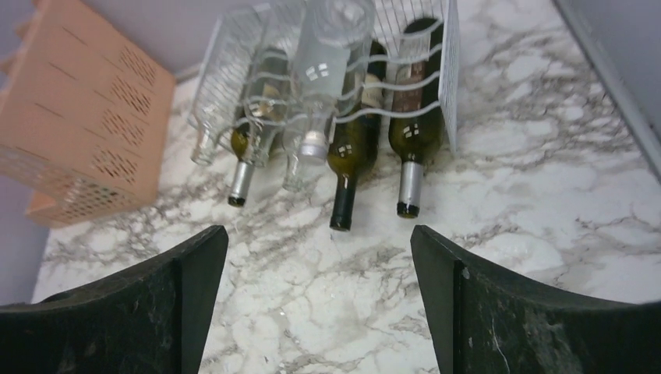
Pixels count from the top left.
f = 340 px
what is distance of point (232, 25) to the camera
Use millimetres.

547 millimetres.

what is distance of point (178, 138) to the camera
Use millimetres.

727 millimetres.

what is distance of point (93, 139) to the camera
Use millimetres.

586 millimetres.

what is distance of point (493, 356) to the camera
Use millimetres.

76 millimetres.

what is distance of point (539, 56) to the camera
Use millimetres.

481 millimetres.

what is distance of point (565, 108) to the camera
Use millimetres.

441 millimetres.

